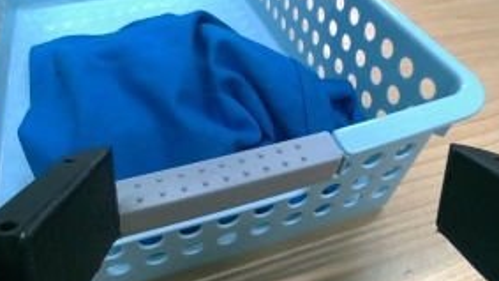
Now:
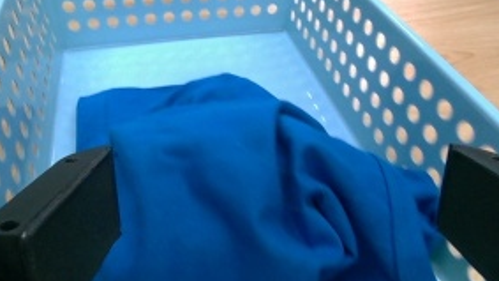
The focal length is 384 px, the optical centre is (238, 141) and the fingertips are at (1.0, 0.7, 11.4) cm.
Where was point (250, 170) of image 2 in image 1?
[172, 65]
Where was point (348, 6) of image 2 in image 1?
out of view
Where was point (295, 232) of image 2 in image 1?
[216, 117]
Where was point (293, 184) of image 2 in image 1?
[209, 74]
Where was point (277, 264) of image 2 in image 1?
[196, 138]
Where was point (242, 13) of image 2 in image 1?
out of view
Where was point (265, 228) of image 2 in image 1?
[185, 112]
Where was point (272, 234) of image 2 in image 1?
[192, 116]
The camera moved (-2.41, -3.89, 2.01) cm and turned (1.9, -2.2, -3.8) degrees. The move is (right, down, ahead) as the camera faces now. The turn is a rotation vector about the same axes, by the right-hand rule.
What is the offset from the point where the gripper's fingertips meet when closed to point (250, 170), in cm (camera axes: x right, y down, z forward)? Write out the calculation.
Match in image 1: (172, 65)
Lens distortion: small
Corrected for the turn = (172, 65) rotated by (-1.9, 2.2, 3.8) degrees = (192, 75)
Parallax in y = 75 − 170 = -95 px
Pixels from centre = 75 − 141 = -66 px
Depth = (focal length × move down − pixels from centre × move ahead) ÷ parallax = (384 × (-3.89) − (-66) × 2.01) ÷ (-95) = (-1493.76 − (-132.66)) ÷ (-95) = -1361.1 ÷ (-95) = 14.3 cm
Right of the camera = (x − centre x) × depth ÷ focal length = (250 − 238) × 14.3 ÷ 384 = 0.4 cm
Down from the camera = (y − centre y) × depth ÷ focal length = (170 − 141) × 14.3 ÷ 384 = 1.1 cm
From the fingertips = (right, down, depth) − fingertips = (0.4, 1.1, 14.3) − (1.0, 0.7, 11.4) = (-0.6, 0.4, 2.9) cm
Would the fingertips close on that exact spot? no
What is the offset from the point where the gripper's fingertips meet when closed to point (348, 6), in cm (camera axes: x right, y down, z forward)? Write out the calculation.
Match in image 1: out of view, so can't triangulate
Depth ≈ 24.6 cm
Right of the camera = (x − centre x) × depth ÷ focal length = (348 − 238) × 24.6 ÷ 384 = 7.0 cm
Down from the camera = (y − centre y) × depth ÷ focal length = (6 − 141) × 24.6 ÷ 384 = -8.6 cm
From the fingertips = (right, down, depth) − fingertips = (7.0, -8.6, 24.6) − (1.0, 0.7, 11.4) = (6.0, -9.3, 13.2) cm
Would the fingertips close on that exact spot? no
